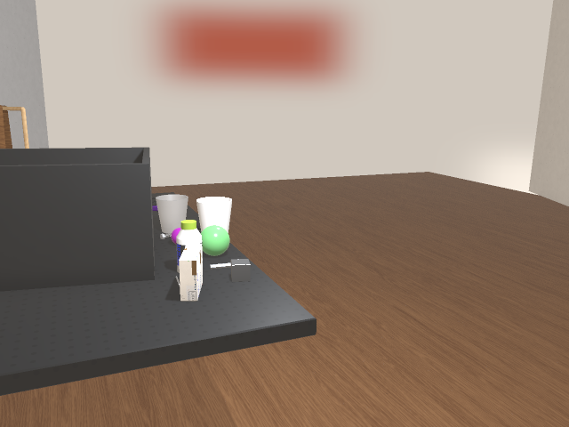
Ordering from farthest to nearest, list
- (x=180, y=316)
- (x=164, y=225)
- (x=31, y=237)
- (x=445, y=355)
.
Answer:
(x=445, y=355) > (x=164, y=225) > (x=31, y=237) > (x=180, y=316)

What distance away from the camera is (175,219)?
1244mm

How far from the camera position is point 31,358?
656 mm

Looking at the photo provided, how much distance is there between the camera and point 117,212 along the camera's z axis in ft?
2.935

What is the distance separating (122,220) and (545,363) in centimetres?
176.4

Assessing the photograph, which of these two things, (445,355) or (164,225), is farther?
(445,355)

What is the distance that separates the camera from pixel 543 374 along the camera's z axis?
1.860 m

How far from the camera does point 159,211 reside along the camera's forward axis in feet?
4.091

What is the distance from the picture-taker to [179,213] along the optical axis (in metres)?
1.244

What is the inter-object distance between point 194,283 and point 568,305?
7.559ft

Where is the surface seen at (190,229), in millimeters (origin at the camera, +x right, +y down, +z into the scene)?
(-181, 30, 960)

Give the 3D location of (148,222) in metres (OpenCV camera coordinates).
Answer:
(-0.250, 0.017, 0.913)

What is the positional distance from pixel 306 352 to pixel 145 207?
4.161 feet

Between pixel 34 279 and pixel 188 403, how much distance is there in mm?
928

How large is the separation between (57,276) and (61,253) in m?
0.044

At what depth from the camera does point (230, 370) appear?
6.071 ft

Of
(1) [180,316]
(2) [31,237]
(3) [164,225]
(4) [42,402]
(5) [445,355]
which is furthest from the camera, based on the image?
(5) [445,355]

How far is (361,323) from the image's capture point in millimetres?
2255

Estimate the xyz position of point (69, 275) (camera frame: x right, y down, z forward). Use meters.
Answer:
(-0.388, 0.112, 0.898)

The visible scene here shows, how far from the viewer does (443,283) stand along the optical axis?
276.2cm

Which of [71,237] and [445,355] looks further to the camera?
[445,355]
